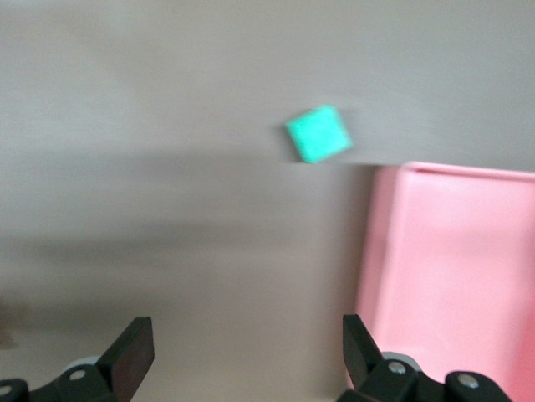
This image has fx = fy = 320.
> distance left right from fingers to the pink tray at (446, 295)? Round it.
25 cm to the right
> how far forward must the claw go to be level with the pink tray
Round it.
About 25 cm
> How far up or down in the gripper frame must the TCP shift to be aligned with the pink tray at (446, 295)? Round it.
9 cm down
